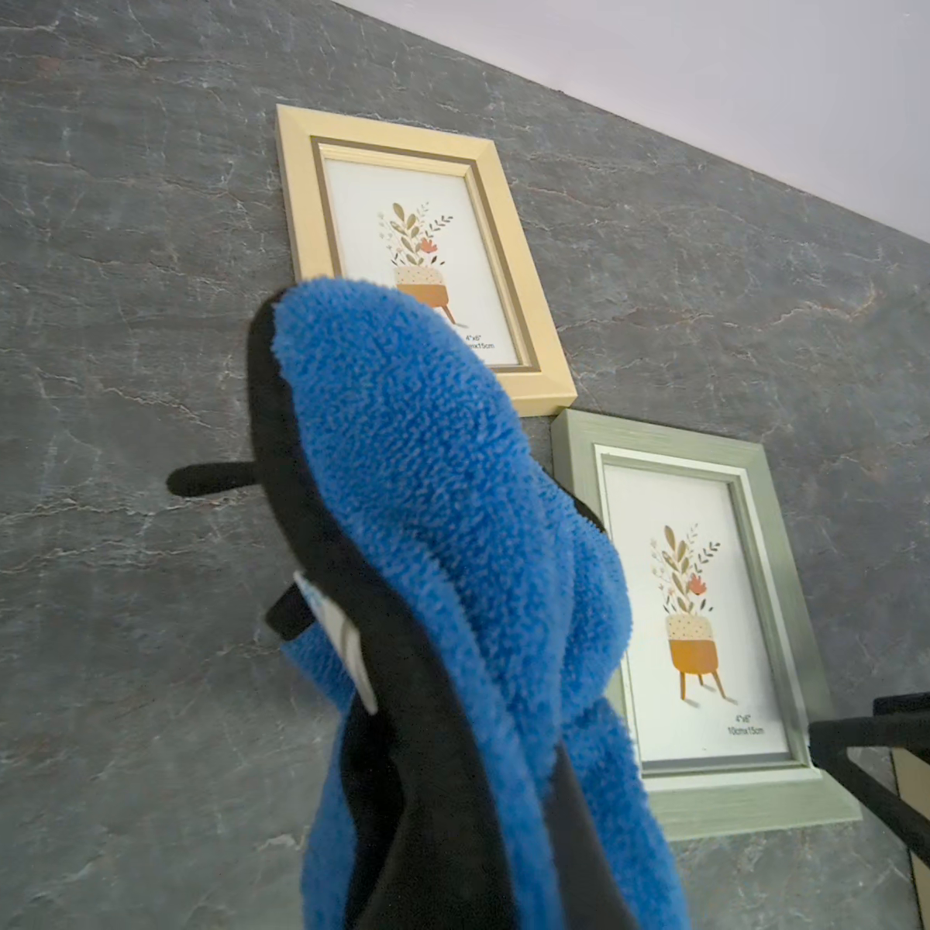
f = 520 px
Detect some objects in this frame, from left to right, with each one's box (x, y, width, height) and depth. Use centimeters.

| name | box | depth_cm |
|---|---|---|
| light wooden picture frame | [277, 105, 299, 311] | 32.7 |
| light wooden picture frame | [552, 410, 308, 430] | 28.0 |
| green picture frame | [552, 410, 309, 431] | 25.8 |

